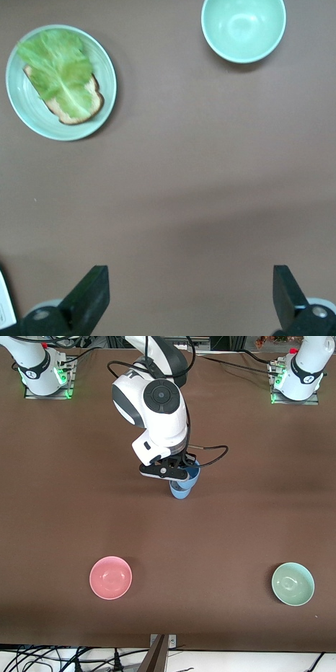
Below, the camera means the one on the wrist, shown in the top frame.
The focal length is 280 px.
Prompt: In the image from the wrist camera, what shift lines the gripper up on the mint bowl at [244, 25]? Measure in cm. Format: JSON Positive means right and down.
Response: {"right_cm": 7.0, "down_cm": -27.9}

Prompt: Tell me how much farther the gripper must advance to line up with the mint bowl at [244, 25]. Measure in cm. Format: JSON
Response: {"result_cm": 34.5}

